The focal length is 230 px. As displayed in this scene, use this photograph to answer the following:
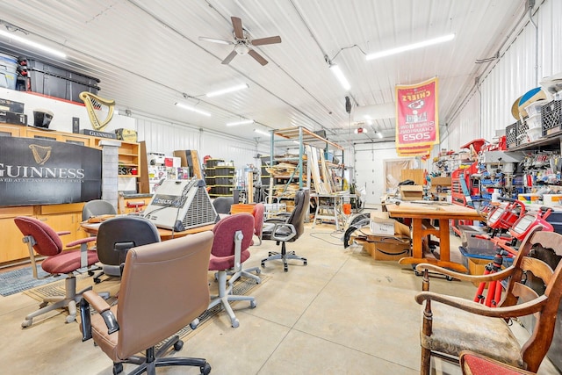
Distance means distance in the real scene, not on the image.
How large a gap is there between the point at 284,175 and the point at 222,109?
357 cm

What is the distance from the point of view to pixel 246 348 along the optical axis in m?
1.80

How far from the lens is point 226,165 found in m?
10.1

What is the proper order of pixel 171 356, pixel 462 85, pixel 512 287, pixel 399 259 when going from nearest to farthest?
pixel 512 287 → pixel 171 356 → pixel 399 259 → pixel 462 85

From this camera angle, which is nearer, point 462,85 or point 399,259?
point 399,259

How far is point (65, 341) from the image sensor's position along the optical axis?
188 centimetres

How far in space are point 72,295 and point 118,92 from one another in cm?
646

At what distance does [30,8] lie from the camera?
3.48m

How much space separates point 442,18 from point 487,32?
1.08 metres

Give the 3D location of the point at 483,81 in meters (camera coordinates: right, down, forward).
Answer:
(4.54, -2.38, 5.07)

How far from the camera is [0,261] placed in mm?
3418

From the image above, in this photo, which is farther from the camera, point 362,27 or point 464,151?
point 464,151

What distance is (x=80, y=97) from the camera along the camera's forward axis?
4840 mm

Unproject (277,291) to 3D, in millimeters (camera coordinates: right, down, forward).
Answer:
(-48, 1259, 2744)

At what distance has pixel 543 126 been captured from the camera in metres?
2.02

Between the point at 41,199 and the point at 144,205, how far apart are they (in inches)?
68.6

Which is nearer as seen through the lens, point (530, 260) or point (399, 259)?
point (530, 260)

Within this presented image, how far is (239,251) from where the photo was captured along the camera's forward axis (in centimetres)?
216

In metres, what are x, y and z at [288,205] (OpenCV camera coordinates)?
(0.24, 0.57, 7.29)

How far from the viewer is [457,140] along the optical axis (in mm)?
7422

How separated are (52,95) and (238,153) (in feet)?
29.2

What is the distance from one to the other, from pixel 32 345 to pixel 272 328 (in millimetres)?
1943

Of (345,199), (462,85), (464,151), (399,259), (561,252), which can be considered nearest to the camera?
(561,252)
